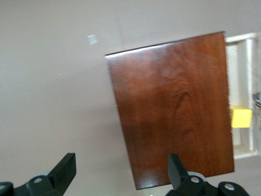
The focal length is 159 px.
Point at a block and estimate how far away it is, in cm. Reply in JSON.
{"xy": [240, 116], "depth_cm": 41.2}
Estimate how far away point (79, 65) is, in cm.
54.0
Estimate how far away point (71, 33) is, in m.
0.518
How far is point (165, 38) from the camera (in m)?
0.526
